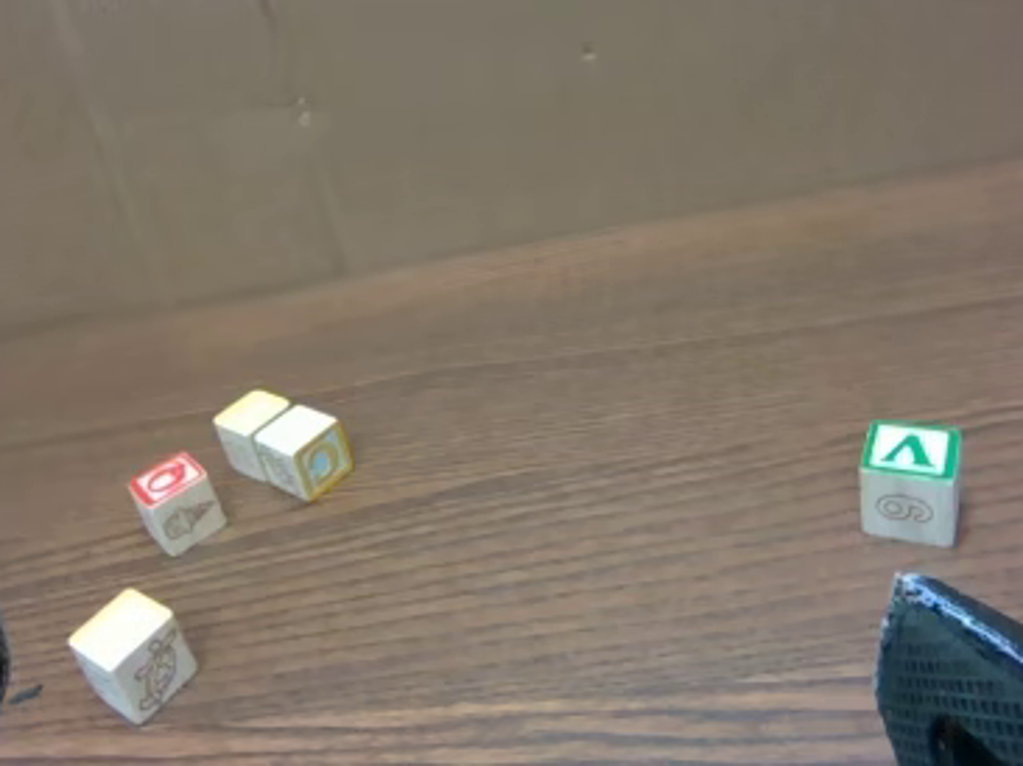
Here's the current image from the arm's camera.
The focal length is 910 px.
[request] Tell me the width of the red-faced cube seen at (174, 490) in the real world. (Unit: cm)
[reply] 3.2 centimetres
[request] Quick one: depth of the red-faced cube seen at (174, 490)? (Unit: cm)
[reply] 40.8 centimetres
